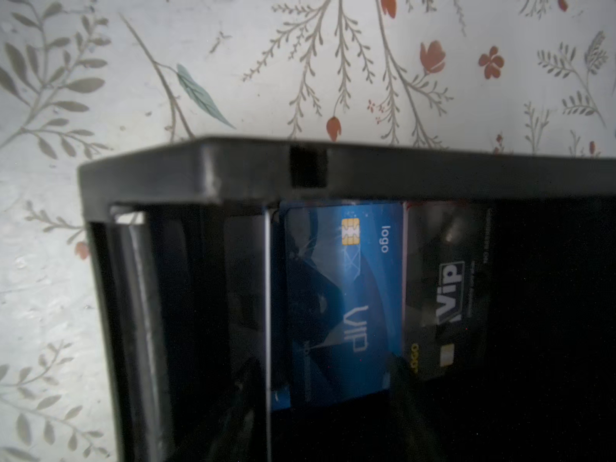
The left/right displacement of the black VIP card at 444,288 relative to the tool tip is 6 centimetres right.
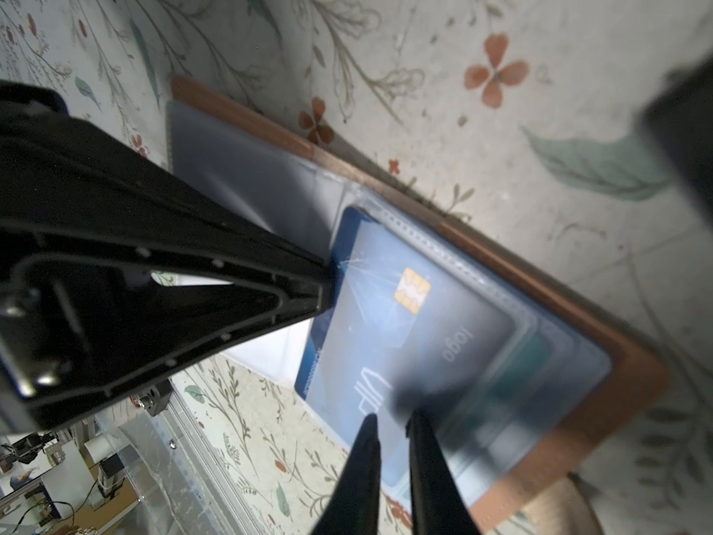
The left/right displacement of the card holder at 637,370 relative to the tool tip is 5 centimetres right.
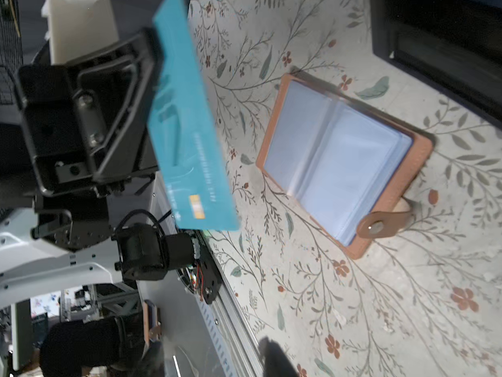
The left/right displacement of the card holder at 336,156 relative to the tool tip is 10 centimetres right.
